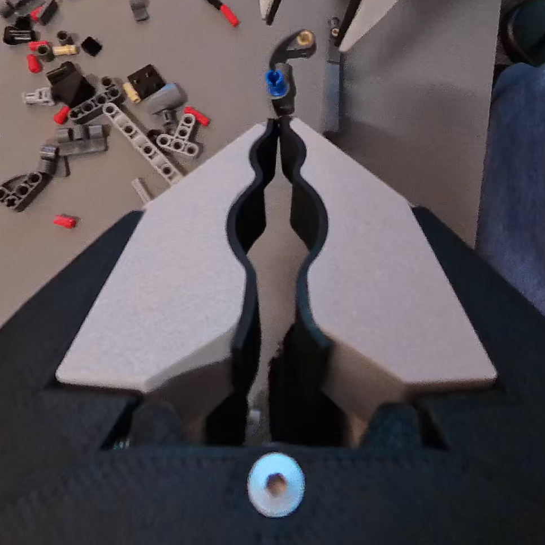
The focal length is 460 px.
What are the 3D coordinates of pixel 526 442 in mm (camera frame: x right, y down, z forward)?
(32, 20, 62)

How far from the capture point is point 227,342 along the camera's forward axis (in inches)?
2.88

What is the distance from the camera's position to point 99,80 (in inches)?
9.72

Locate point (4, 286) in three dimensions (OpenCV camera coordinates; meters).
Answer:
(-0.132, 0.003, 0.235)

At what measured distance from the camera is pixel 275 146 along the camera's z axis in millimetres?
125

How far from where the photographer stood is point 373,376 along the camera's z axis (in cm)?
6.9

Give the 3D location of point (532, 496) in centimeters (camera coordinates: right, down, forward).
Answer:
(2.8, 2.3, 5.5)

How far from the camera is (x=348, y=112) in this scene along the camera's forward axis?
0.26 m

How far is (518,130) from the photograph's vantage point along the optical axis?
0.30m

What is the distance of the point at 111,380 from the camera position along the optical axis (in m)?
0.07

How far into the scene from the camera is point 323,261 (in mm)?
84

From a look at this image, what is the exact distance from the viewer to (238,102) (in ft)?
0.83
